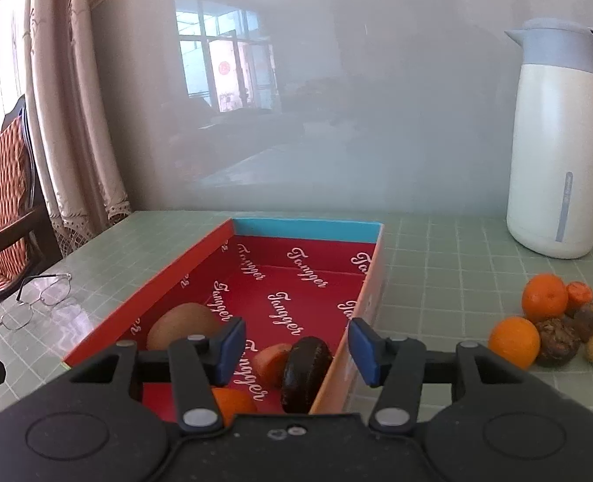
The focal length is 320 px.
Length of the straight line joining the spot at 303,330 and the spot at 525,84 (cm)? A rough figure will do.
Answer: 34 cm.
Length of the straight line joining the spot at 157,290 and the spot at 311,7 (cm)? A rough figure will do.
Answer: 42 cm.
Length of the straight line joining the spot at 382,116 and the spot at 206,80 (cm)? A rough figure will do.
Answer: 30 cm.
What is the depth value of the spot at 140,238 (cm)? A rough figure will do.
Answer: 49 cm.
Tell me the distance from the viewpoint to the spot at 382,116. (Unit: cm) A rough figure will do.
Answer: 42 cm.
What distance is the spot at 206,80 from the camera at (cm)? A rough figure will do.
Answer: 50 cm.
